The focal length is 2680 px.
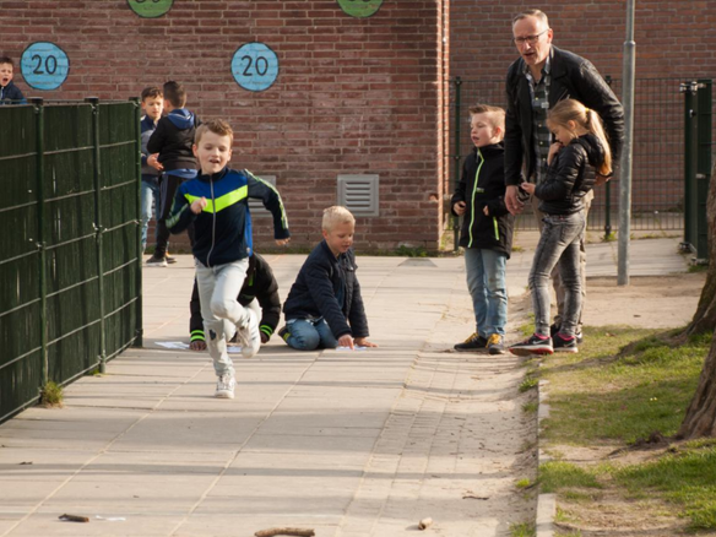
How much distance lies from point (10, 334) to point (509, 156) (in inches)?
209

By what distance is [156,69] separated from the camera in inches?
1214

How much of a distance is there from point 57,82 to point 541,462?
63.8 feet

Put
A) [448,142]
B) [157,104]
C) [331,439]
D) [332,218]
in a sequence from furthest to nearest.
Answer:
1. [448,142]
2. [157,104]
3. [332,218]
4. [331,439]

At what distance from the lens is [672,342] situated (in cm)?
1734

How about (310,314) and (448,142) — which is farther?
(448,142)

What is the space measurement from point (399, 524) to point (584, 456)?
6.52ft

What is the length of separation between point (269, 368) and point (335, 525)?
22.7 ft

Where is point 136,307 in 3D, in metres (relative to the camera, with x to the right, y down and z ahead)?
(-1.55, 0.27, 18.81)

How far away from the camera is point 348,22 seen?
99.6 feet

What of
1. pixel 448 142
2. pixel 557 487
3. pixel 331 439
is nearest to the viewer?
pixel 557 487

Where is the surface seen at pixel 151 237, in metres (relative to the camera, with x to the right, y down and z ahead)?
(-2.45, -0.37, 31.82)

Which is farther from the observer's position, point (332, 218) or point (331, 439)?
point (332, 218)

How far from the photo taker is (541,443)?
43.3 ft

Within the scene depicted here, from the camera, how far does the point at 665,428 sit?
13500 millimetres

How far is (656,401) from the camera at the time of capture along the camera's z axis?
14.7m

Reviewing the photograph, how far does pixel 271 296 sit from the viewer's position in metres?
19.0

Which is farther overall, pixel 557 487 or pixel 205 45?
pixel 205 45

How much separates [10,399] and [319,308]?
14.4ft

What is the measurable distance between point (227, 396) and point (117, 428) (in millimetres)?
1621

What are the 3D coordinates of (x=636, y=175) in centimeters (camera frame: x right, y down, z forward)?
(405, -134, 3894)

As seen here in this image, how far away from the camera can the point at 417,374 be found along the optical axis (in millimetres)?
17364

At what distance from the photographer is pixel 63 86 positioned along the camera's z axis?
102ft
